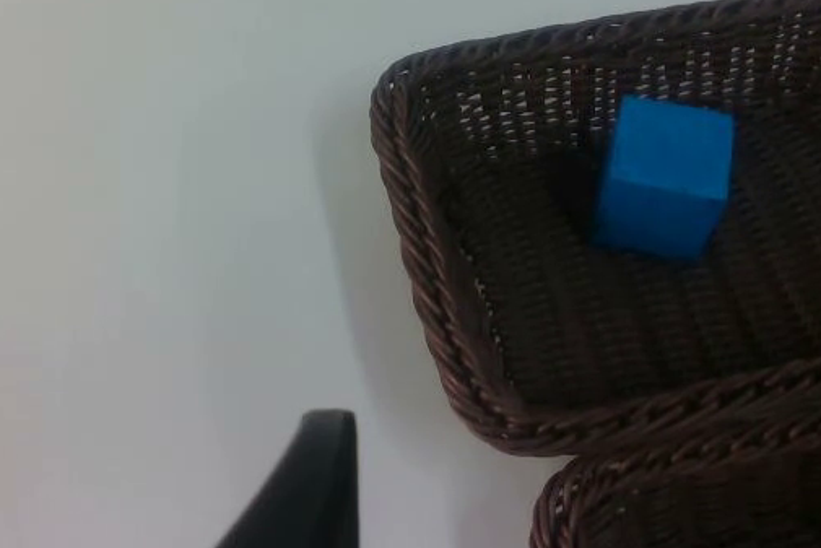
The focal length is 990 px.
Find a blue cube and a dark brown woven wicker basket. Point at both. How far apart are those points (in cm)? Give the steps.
Blue cube: pixel (667, 168), depth ~ 42.6 cm
Dark brown woven wicker basket: pixel (573, 347), depth ~ 44.0 cm
Offset across the image ~ 8.7 cm
Depth offset = 44.0 - 42.6 = 1.4 cm
Distance = sqrt(offset across the image**2 + depth offset**2) = sqrt(8.7**2 + 1.4**2) = 8.8 cm
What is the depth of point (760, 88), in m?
0.504
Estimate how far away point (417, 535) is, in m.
0.412
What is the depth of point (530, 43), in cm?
45.8
